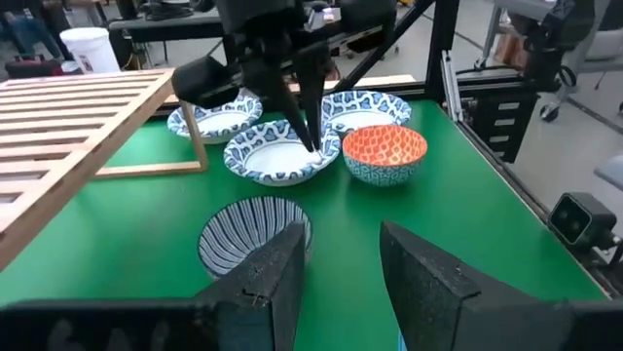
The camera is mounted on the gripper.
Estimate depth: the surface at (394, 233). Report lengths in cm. 9.2 cm.
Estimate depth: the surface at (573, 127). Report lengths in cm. 228.2 cm.
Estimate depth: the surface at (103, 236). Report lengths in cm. 42.0 cm.
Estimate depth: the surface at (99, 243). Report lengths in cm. 41.0 cm.
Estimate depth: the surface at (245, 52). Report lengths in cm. 25.1 cm.
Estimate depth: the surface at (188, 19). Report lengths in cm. 101.0 cm.
